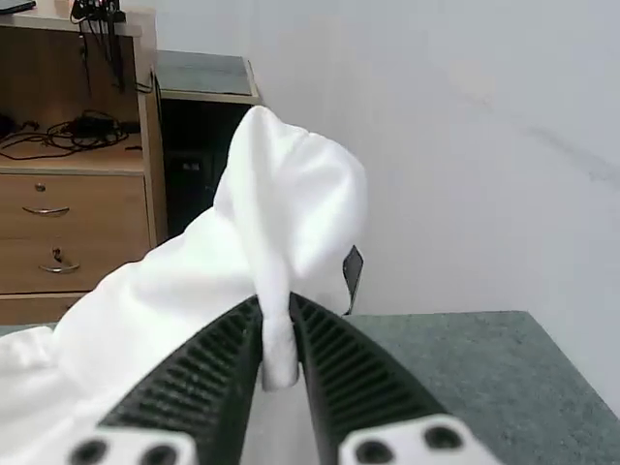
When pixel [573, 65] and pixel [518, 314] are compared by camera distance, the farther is pixel [518, 314].
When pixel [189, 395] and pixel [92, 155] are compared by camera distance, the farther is pixel [92, 155].
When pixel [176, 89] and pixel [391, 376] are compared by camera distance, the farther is pixel [176, 89].
